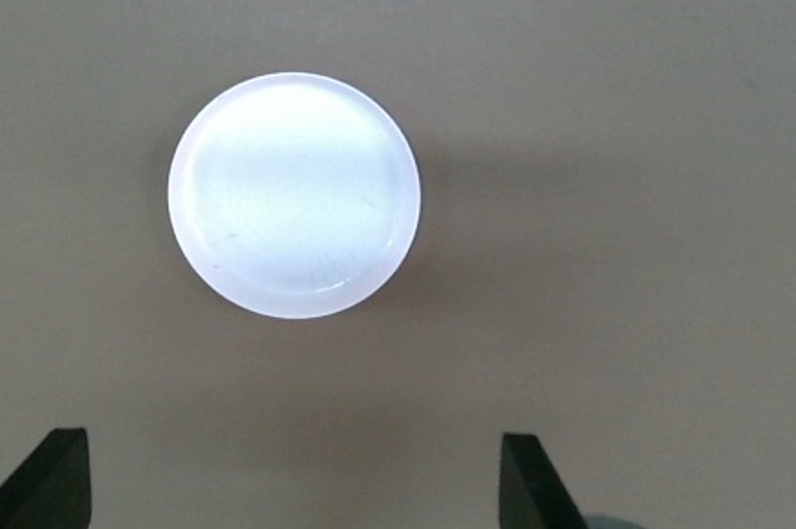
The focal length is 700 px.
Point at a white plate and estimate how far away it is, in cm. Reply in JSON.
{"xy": [294, 196], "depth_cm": 52.9}
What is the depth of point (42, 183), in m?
0.533
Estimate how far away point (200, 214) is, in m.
0.531
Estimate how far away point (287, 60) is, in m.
0.514
